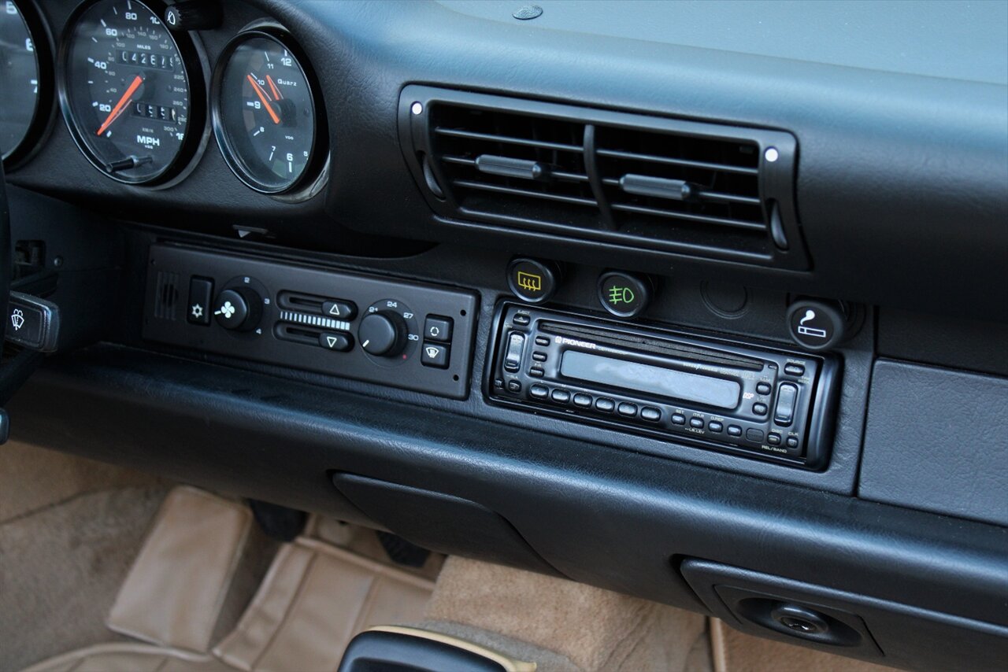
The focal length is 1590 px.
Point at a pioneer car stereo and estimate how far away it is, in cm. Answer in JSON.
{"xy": [666, 385], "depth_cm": 84.7}
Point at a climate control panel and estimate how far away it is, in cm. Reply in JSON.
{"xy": [313, 317], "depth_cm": 93.2}
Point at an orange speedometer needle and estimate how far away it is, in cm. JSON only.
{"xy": [121, 104], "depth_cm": 92.1}
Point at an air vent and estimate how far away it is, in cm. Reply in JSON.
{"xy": [605, 176], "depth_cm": 78.6}
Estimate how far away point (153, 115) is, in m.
0.915
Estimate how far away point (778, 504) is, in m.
0.825
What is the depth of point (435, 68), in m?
0.807
